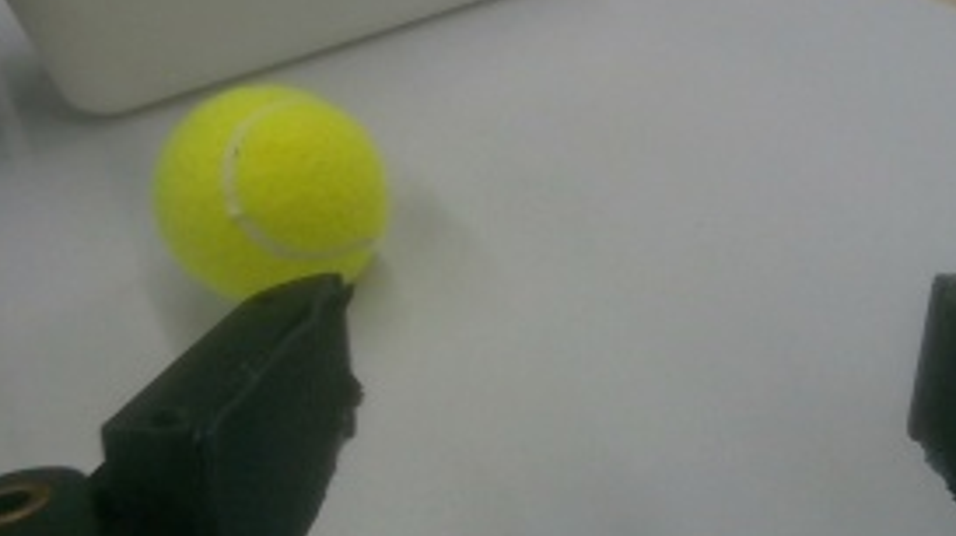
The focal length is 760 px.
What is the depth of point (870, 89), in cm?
34.0
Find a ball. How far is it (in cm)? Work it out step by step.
Location: (271, 190)
Edges: (157, 208), (384, 166)
Size in pixels = sqrt((384 - 157)^2 + (208 - 166)^2) = 231 px
Actual size ≈ 6.3 cm
Distance = focal length * actual size / size in pixels = 760 * 6.3 / 231 = 20.7 cm
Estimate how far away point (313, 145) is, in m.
0.209
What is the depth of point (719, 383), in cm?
22.4
